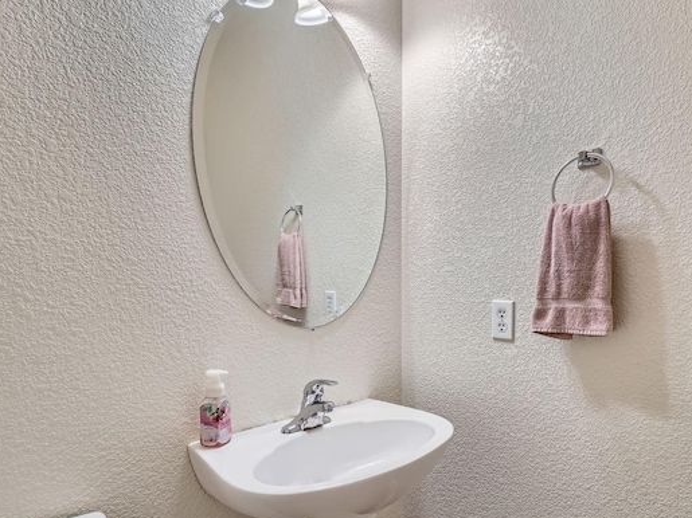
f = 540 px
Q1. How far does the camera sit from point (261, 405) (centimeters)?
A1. Roughly 149.8 cm.

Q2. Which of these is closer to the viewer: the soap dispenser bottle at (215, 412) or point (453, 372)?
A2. The soap dispenser bottle at (215, 412), by the look of it.

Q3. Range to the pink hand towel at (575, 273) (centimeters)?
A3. Looks like 139.4 cm.

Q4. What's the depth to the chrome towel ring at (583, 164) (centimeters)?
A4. Estimated at 143.8 cm.

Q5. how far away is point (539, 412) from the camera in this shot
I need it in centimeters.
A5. 154.7 cm from the camera.

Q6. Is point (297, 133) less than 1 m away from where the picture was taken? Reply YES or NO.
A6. NO

